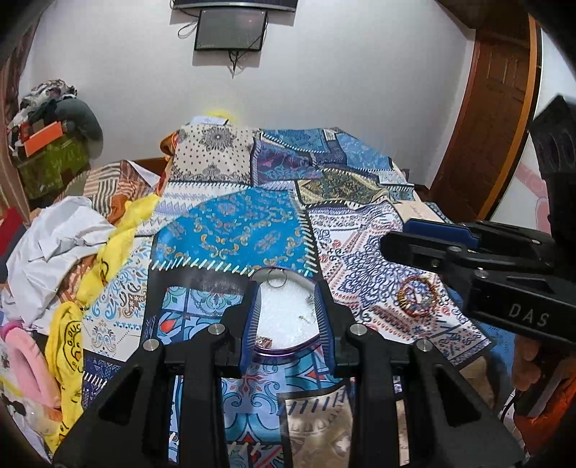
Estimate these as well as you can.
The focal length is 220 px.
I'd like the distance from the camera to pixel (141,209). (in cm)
It's about 42.8 cm away.
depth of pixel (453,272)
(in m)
About 0.075 m.
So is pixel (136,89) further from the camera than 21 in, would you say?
Yes.
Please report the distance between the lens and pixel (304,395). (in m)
Pixel (304,395) sits about 0.157 m away.
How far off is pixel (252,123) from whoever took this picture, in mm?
Close to 1336 mm.
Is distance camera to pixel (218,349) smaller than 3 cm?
No.
